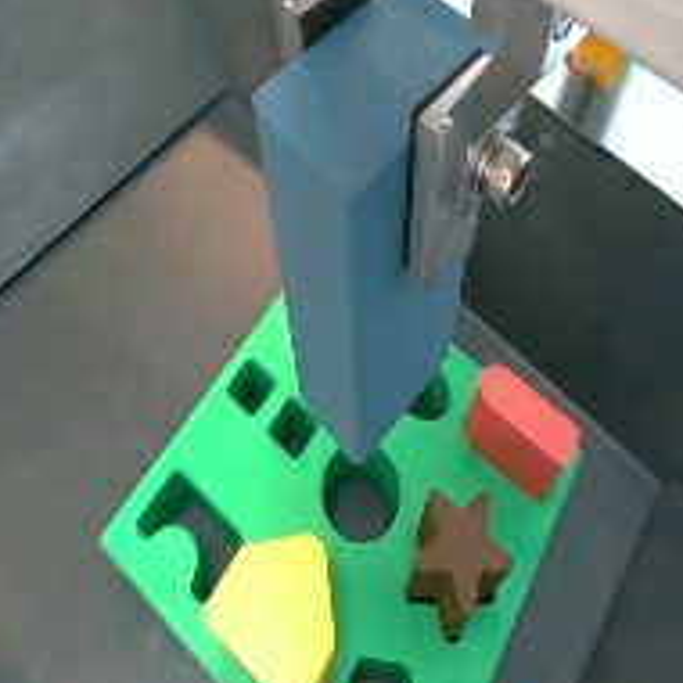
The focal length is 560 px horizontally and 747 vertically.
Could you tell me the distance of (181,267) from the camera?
1.643 feet

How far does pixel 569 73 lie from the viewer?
16.39 inches

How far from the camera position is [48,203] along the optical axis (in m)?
0.499

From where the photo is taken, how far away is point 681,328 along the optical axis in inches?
14.75

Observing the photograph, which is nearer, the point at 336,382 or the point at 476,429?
the point at 336,382

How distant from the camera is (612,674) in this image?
0.364 meters

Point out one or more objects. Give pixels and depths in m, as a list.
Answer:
- green board [217, 458]: 0.382 m

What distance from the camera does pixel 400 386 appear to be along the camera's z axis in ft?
0.653

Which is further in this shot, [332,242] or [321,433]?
[321,433]

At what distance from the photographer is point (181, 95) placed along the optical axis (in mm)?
560

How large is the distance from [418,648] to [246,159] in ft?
1.224

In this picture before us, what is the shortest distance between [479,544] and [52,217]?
420 mm

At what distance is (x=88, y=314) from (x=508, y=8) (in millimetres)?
452

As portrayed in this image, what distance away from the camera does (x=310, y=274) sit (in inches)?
5.89

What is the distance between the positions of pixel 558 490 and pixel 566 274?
0.123m

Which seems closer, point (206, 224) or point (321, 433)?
point (321, 433)

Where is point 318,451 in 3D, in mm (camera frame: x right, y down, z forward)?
(-15, 55, 384)

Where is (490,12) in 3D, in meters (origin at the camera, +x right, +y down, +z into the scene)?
(0.030, -0.049, 0.107)
